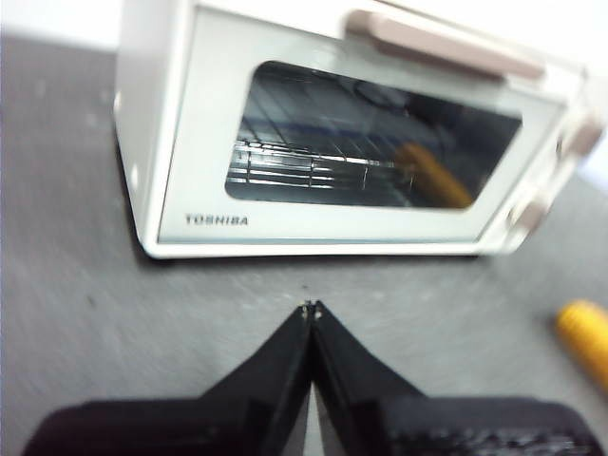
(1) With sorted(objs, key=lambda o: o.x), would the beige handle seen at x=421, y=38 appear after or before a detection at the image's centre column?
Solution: After
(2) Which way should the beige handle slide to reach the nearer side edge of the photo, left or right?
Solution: Right
